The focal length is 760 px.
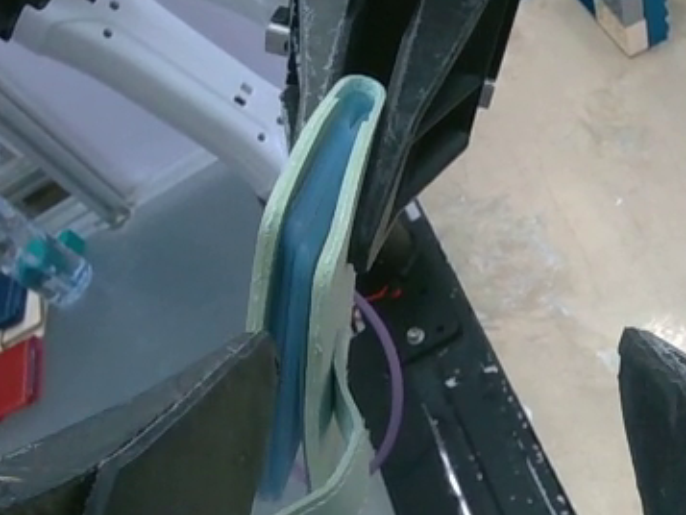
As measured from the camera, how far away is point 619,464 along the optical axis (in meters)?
0.47

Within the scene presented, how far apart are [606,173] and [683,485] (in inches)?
20.78

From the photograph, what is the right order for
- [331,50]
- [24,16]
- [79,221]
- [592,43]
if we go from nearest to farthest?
1. [331,50]
2. [24,16]
3. [592,43]
4. [79,221]

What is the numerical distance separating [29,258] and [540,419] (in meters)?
0.53

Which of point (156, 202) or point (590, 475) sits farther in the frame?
point (156, 202)

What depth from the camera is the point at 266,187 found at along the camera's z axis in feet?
1.73

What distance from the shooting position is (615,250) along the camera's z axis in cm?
55.3

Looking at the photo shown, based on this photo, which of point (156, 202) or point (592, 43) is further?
point (156, 202)

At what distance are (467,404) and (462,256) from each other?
13.3cm

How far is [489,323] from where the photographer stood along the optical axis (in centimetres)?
57.4

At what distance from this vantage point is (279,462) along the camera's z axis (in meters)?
0.17

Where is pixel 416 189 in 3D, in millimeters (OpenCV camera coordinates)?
(23, -21, 234)

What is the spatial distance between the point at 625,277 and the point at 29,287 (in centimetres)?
58.9

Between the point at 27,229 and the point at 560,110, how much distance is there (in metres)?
0.52

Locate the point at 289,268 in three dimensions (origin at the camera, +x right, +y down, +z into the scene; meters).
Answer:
(-0.010, 0.002, 0.152)

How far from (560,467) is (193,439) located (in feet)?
1.42

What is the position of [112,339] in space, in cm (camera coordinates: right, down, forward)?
(-21.9, 7.9, 76.3)

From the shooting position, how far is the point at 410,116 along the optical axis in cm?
19.6

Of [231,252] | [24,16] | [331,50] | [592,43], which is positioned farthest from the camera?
[231,252]

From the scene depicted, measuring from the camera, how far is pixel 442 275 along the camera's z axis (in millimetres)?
611

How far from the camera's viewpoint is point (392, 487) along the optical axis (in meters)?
0.53

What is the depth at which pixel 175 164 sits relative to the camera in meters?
0.86

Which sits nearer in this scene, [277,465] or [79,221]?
[277,465]
